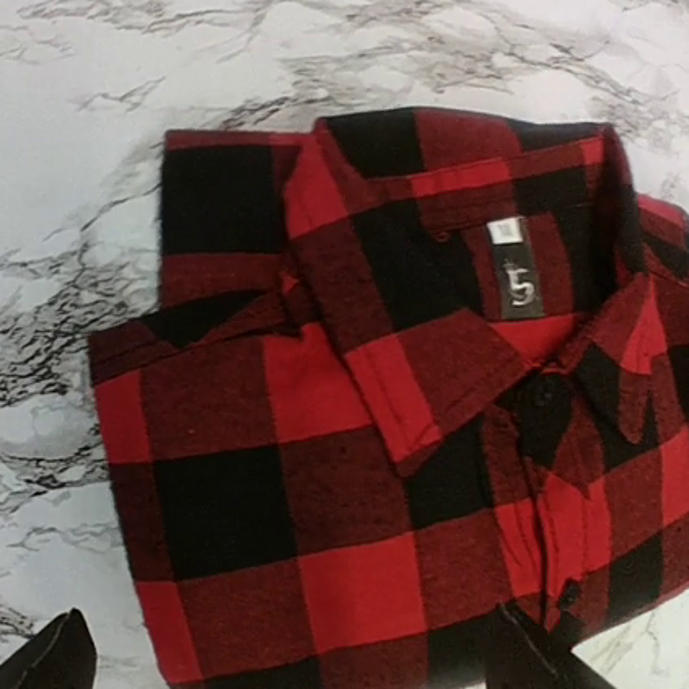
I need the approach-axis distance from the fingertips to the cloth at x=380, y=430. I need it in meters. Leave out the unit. 0.081
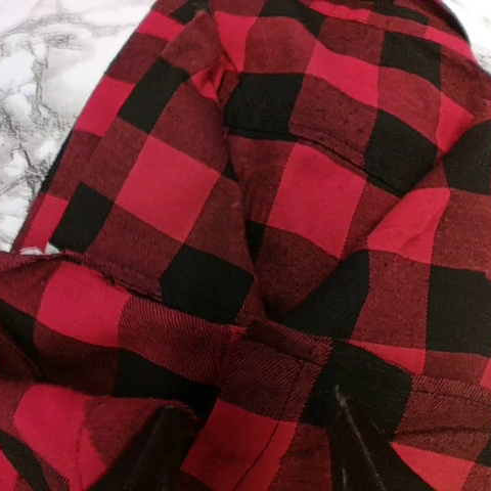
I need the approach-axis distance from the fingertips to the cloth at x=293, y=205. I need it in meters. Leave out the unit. 0.081
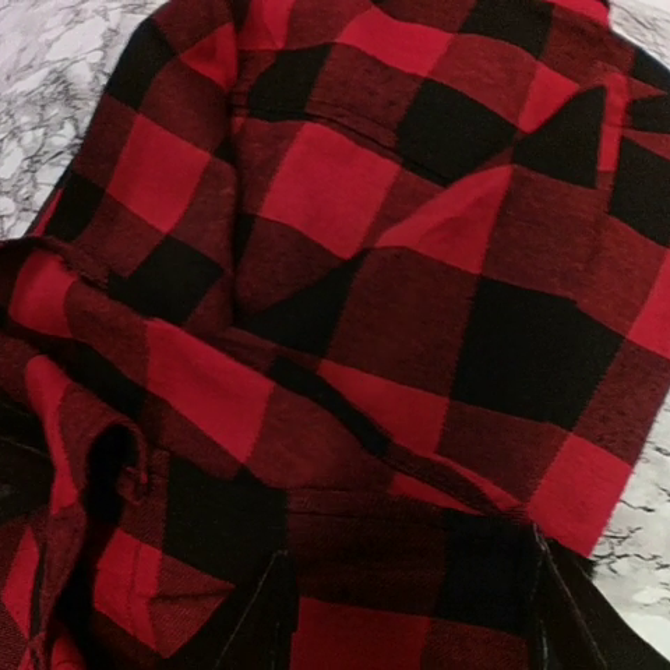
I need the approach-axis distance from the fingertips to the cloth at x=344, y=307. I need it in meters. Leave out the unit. 0.066
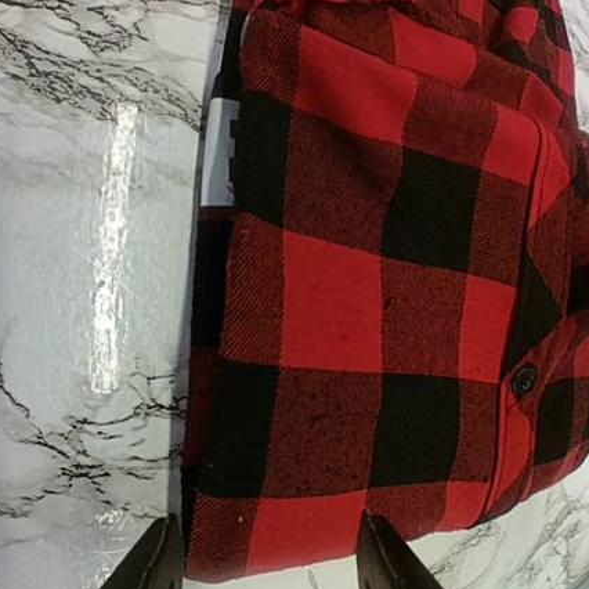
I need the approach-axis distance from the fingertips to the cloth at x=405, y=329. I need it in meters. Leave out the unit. 0.073
